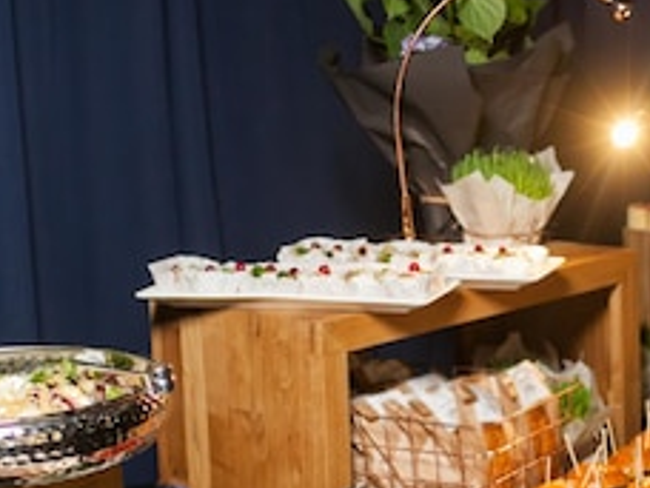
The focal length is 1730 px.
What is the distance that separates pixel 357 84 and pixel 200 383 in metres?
0.53

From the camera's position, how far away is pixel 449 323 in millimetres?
2060

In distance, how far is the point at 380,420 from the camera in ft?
6.49

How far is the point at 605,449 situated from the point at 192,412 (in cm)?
50

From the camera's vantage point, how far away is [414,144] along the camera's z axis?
2381 millimetres

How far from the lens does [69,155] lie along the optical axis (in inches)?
99.4

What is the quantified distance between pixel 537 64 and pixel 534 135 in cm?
11

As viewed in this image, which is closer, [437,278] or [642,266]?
[437,278]

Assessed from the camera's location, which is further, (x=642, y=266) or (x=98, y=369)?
(x=642, y=266)

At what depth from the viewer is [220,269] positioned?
2020 millimetres

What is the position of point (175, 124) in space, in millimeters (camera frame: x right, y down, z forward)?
(-228, -182, 2670)

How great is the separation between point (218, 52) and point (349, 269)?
81 cm

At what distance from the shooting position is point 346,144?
292 centimetres

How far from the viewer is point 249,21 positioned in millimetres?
2763

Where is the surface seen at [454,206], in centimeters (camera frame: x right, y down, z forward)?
(17, -5, 227)

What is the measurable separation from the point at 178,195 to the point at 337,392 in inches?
32.9

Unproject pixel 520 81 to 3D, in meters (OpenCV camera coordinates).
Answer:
(0.26, -0.22, 2.33)

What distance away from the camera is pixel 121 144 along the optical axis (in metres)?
2.58

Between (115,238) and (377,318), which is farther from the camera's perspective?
(115,238)

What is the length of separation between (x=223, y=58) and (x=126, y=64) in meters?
0.21

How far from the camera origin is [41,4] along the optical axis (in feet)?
8.11
